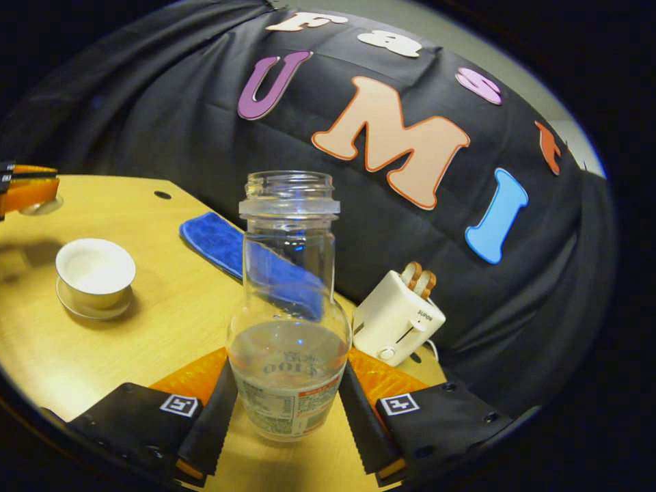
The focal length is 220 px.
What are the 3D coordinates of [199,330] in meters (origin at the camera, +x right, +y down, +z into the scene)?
(-0.140, 0.109, 0.197)

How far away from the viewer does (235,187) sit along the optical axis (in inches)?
20.84

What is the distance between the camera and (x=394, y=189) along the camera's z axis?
0.455m

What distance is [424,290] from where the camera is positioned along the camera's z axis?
368 millimetres

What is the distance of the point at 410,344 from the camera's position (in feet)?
0.985

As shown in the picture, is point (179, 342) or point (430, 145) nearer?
point (179, 342)

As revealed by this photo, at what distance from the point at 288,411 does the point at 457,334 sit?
0.601 meters

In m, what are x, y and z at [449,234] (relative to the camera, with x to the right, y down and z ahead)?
(0.285, -0.031, 0.452)

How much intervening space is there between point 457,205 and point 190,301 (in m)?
0.553

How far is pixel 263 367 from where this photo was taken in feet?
0.236

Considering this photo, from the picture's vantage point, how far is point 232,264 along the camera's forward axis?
0.344 metres

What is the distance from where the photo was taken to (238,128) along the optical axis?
0.487m

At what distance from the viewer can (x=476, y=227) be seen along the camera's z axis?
43.4 centimetres

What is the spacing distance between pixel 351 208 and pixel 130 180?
65.5cm

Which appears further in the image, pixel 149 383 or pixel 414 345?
pixel 414 345

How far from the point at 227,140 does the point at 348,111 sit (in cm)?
34.7

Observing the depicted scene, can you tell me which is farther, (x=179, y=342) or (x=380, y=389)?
(x=179, y=342)
